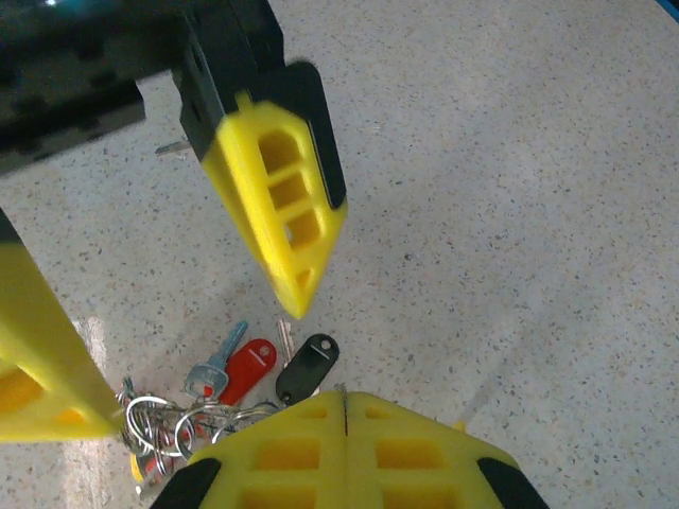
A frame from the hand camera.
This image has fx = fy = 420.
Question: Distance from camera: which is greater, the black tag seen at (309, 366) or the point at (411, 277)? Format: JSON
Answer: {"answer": "point at (411, 277)"}

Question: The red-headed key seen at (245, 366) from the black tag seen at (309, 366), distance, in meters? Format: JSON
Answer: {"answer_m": 0.038}

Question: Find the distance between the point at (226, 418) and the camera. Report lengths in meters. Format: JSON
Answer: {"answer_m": 0.234}

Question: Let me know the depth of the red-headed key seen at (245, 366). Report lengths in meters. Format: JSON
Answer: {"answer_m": 0.246}

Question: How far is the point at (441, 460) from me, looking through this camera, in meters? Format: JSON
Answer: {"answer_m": 0.066}

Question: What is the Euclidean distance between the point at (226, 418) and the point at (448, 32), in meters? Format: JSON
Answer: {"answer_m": 0.409}

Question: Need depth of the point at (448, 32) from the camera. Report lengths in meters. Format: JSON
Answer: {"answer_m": 0.419}

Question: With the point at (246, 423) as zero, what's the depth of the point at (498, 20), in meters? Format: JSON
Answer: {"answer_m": 0.203}

